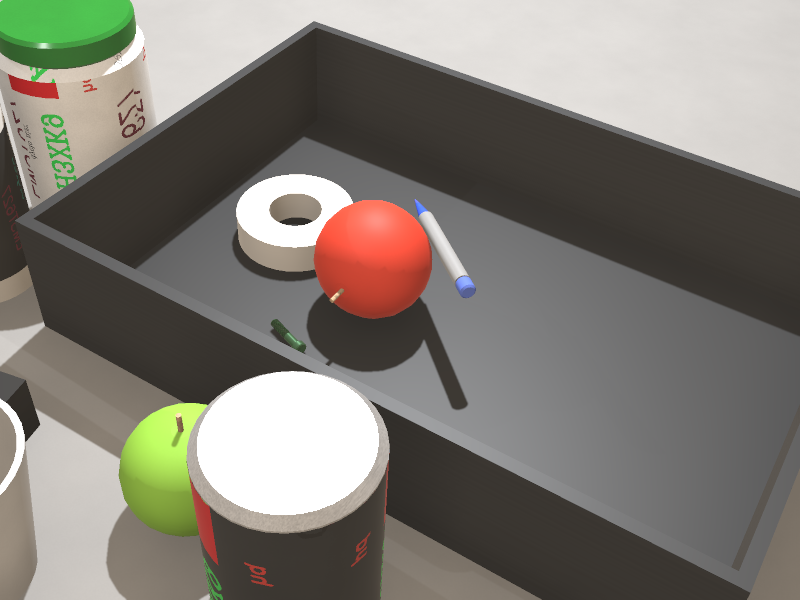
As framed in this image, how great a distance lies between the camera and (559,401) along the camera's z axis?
51.9 cm

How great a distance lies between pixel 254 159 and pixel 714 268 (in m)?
0.30

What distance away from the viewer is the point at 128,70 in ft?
1.74

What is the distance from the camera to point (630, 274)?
0.59 m

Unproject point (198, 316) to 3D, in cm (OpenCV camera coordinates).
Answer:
(-9.3, 0.8, 45.4)

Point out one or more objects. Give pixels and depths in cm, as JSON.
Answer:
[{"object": "pen", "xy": [445, 252], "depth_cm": 51.8}, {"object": "bolt", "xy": [288, 336], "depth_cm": 53.6}]

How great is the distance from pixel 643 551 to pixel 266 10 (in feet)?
1.96

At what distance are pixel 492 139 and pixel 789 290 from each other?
0.20 metres

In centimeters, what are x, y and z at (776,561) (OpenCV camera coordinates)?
(17.5, 12.2, 45.7)

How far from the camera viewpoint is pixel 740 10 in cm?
86.3

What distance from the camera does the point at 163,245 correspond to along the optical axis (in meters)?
0.60

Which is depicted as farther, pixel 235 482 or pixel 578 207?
pixel 578 207

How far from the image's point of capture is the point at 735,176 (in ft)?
1.81

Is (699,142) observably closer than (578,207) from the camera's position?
No

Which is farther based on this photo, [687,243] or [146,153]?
[687,243]

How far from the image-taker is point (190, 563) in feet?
1.45

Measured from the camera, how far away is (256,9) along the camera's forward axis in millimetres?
826

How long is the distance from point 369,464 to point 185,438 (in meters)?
0.11
